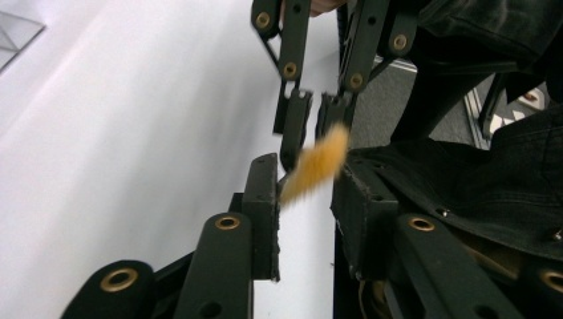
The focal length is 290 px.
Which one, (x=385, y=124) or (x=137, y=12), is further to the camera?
(x=385, y=124)

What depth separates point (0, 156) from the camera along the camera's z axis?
213 mm

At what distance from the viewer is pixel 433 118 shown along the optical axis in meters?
0.455

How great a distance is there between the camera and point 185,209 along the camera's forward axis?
0.718ft

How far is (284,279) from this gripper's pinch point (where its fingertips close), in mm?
124

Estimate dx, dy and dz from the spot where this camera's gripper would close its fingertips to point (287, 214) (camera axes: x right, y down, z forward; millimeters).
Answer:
(-5, 37, 119)

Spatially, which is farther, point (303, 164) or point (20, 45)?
point (20, 45)

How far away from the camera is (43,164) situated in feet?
0.706

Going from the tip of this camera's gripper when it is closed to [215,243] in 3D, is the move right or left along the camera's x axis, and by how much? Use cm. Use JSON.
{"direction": "left", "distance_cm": 2.4}

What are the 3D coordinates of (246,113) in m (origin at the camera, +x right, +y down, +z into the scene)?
(-0.033, -0.043, 0.271)

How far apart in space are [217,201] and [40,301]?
12.2 centimetres

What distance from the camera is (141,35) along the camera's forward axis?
295 mm

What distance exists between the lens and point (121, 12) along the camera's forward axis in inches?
12.06

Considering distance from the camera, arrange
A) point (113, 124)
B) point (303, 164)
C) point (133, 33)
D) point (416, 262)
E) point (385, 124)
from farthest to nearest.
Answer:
point (385, 124) → point (133, 33) → point (113, 124) → point (303, 164) → point (416, 262)

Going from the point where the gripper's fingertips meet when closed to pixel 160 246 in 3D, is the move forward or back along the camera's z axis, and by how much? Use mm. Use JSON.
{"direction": "forward", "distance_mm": 90}

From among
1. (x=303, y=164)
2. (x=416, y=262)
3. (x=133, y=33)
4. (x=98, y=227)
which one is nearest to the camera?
(x=416, y=262)

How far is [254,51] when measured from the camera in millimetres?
312

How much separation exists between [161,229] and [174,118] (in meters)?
0.098

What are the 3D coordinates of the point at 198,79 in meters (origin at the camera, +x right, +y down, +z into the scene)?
(-0.081, -0.079, 0.280)

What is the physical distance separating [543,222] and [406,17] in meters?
0.261

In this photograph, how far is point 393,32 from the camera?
0.121 m

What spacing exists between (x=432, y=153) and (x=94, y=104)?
0.419 meters

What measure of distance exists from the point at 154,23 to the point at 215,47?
71 millimetres

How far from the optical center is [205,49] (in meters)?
0.301

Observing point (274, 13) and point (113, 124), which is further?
point (113, 124)

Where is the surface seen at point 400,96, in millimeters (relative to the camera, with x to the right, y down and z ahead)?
(549, -293, 1330)

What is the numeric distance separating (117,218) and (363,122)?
112.1 cm
